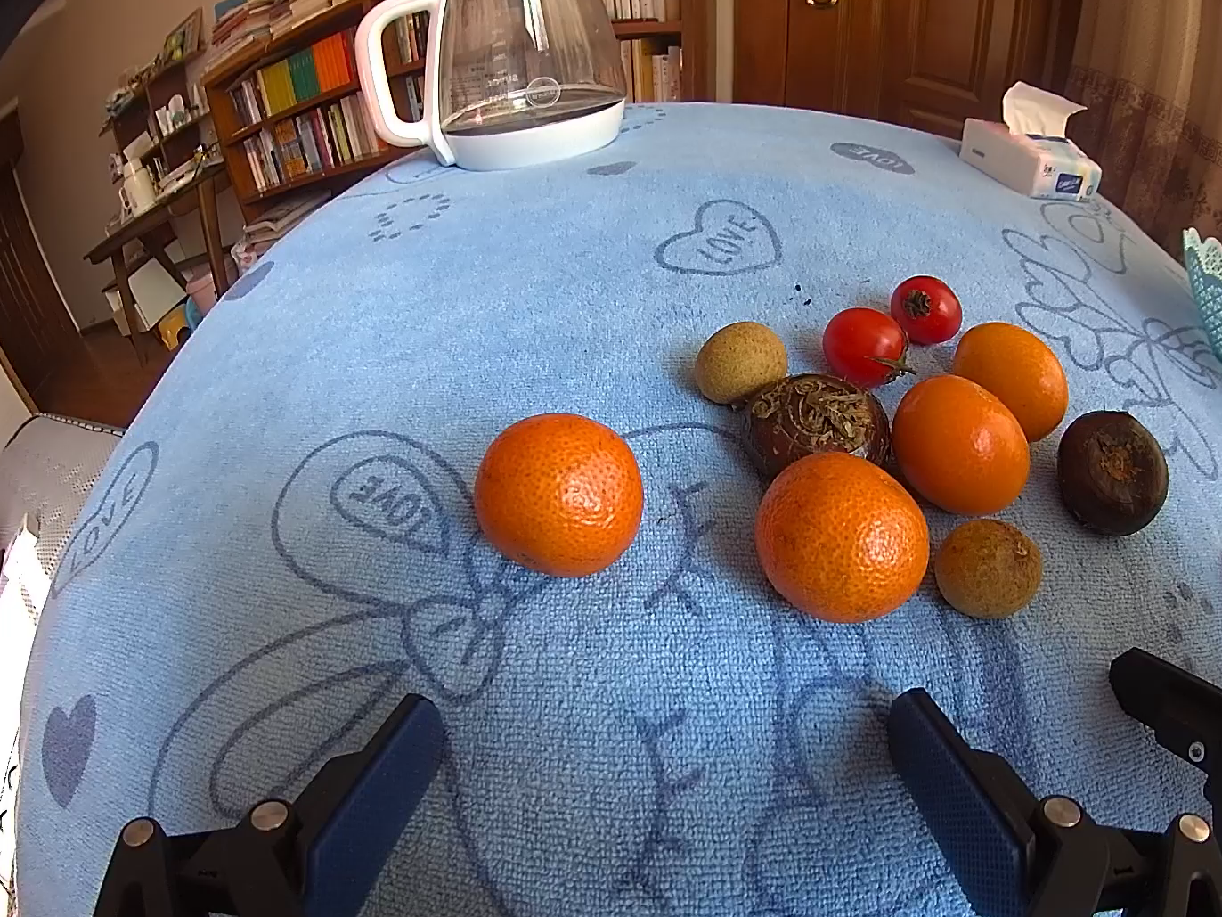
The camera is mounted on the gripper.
On the screen, to get to the blue cloth at (667, 827), which vertical direction does the white handle need to take?
Answer: Down.
Regarding the picture, is the white handle down or up from the dark brown round fruit at (1112, 470)?
Answer: Up.
Which way along the image's horizontal axis does the white handle need to go to meet the orange at (840, 534)? Reply with left or right.
Answer: Right.
